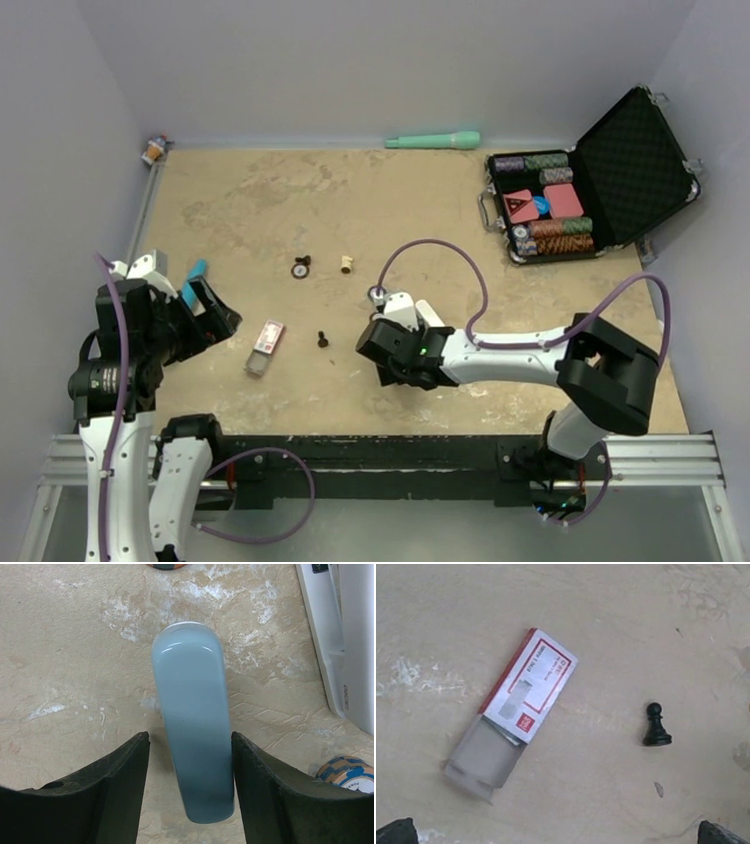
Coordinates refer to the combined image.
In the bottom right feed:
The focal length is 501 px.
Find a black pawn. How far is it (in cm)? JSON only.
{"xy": [655, 726], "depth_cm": 37.7}
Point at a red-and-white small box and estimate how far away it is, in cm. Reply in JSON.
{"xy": [514, 702], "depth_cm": 32.3}
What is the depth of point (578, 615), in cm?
35.4
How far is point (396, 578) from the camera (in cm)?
30.1
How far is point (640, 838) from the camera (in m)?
0.392
